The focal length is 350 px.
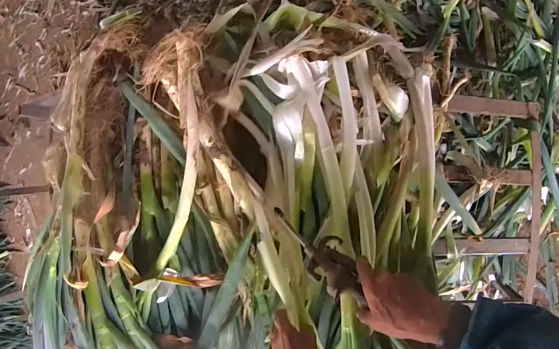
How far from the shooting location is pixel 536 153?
70.3 cm

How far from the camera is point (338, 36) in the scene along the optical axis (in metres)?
0.675

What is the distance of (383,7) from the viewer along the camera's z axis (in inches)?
30.81

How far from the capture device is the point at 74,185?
51.4 cm

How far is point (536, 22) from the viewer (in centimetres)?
82.0

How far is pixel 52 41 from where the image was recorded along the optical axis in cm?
127.2

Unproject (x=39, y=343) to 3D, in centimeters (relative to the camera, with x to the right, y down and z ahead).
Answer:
(-42.3, 27.9, 45.4)

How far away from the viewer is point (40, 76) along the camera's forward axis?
127.9cm

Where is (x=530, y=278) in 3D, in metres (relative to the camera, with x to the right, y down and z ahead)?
(0.654, 0.224, 0.700)

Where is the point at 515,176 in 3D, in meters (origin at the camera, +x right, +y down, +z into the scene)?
(0.575, -0.027, 0.716)

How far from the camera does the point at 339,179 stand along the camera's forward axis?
1.911ft

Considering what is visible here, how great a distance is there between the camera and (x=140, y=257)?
56.1 cm
